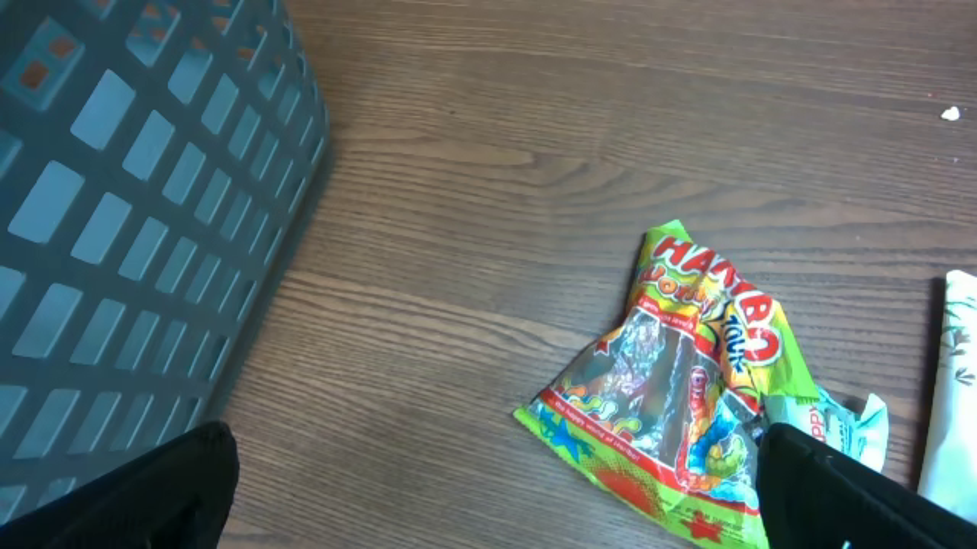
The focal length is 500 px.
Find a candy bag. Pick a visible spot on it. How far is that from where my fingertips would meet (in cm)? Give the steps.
Where the fingertips would meet: at (486, 451), depth ≈ 9.5 cm
Candy bag: at (681, 404), depth ≈ 26.5 cm
Forward = object depth - fingertip depth = 26.5 - 9.5 = 17.0 cm
Right of the fingertips ≈ 10.3 cm
Down from the fingertips ≈ 3.5 cm
Straight-line distance = √(forward² + right² + down²) = √(17.0² + 10.3² + 3.5²) = 20.2 cm
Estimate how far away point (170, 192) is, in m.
0.210
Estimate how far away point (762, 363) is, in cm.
25.9
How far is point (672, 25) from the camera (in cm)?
38.7
